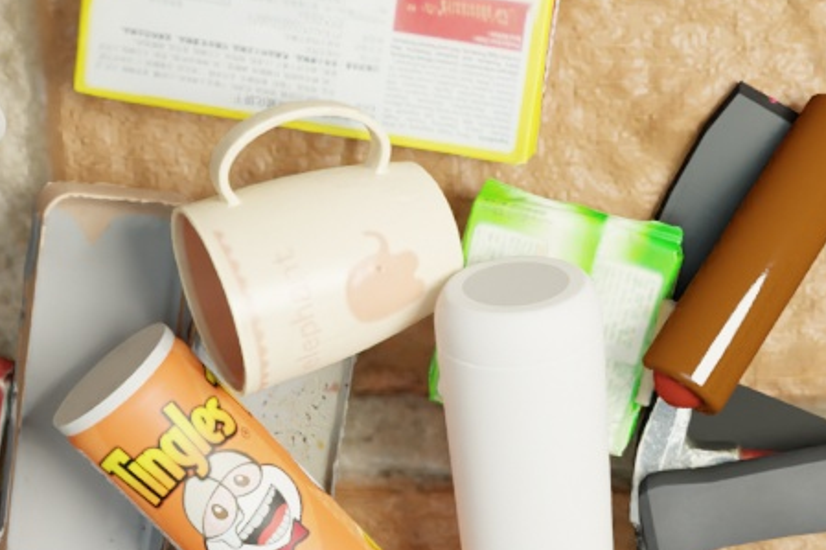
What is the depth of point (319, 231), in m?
0.66
